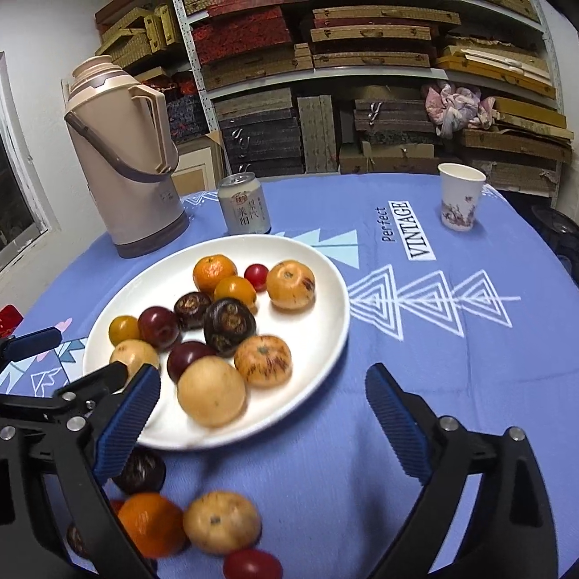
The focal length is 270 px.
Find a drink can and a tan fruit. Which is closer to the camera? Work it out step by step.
Drink can: at (245, 205), depth ≈ 35.8 cm
Tan fruit: at (222, 520), depth ≈ 10.9 cm
Comparison: 10.9 < 35.8
Closer to the camera: tan fruit
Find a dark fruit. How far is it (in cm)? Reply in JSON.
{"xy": [140, 470], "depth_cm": 14.5}
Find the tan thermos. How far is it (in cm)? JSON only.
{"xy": [127, 178], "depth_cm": 36.8}
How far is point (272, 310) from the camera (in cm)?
26.1
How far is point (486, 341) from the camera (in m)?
0.176
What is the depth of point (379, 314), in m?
0.236
